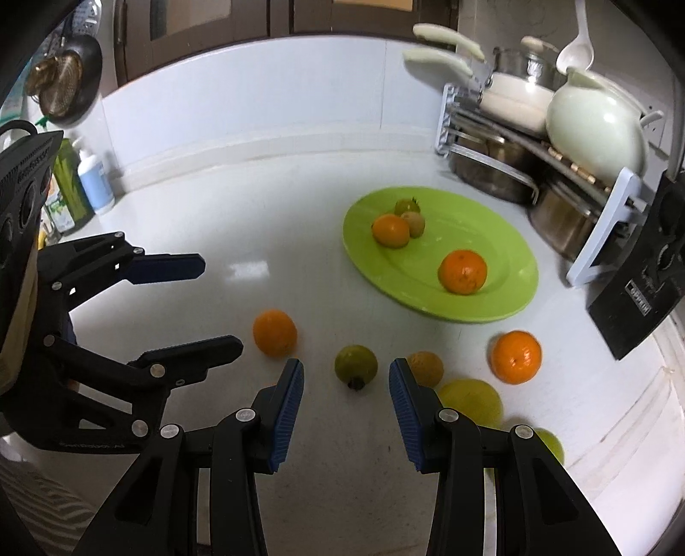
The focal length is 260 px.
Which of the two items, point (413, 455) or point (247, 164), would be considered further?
point (247, 164)

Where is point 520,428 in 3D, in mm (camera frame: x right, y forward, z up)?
(57, 64, -44)

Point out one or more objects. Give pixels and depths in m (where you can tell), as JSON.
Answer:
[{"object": "brownish round fruit", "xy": [426, 368], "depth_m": 0.162}, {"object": "pot rack", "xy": [606, 226]}, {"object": "small green fruit", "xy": [355, 367], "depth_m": 0.161}]

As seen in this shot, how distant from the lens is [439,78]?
1.219 ft

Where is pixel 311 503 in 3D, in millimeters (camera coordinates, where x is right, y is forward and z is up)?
(-21, 120, -125)

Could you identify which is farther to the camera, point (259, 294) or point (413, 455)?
point (259, 294)

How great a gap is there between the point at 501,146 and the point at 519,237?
0.533ft

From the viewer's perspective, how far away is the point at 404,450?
144 millimetres

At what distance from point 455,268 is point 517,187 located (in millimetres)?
281

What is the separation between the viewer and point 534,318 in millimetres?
214

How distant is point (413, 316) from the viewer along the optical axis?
215mm

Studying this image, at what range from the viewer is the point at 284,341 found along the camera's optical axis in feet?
0.570

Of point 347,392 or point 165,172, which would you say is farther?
point 165,172

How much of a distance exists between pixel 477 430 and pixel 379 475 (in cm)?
9.9

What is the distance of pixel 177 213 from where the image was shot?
1.074 feet

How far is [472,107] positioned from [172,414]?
1.924 ft

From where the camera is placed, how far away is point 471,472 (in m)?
0.050

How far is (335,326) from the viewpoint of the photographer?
0.207m
